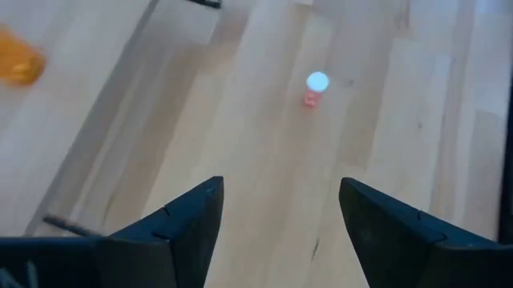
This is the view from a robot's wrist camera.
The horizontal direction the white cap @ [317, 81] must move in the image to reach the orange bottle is left.
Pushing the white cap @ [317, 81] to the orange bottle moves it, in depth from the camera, closer
